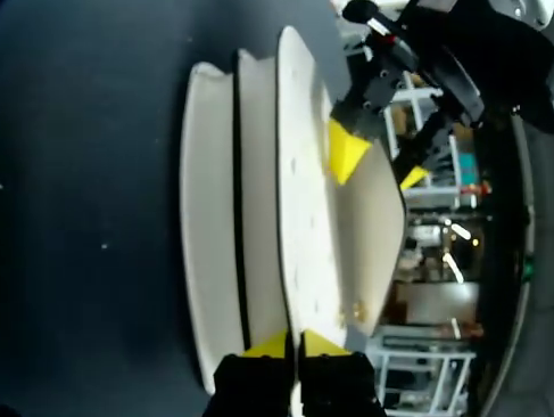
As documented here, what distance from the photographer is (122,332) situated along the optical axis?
0.08m

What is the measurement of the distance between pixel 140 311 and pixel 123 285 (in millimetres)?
15

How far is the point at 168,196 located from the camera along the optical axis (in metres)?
0.11

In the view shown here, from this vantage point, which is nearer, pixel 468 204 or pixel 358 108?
pixel 358 108

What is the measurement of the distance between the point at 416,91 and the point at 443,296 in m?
3.24

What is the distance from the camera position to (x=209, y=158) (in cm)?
13.1

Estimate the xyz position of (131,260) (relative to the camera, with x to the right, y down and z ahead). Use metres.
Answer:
(-0.064, 0.020, 0.091)

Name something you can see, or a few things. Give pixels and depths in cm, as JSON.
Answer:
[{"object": "bag", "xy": [217, 219], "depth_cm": 13.3}]

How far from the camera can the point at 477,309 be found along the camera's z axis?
275.6 cm

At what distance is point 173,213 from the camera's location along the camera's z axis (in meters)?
0.11

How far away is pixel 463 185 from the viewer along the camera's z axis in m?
2.02

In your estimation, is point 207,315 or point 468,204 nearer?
point 207,315

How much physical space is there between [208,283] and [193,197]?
46 millimetres

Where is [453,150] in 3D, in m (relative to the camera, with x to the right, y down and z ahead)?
(1.901, -0.705, 2.090)

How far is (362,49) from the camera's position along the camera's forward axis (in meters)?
2.96

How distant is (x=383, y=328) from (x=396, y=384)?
3.493ft

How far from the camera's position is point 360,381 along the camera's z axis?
5.7 centimetres
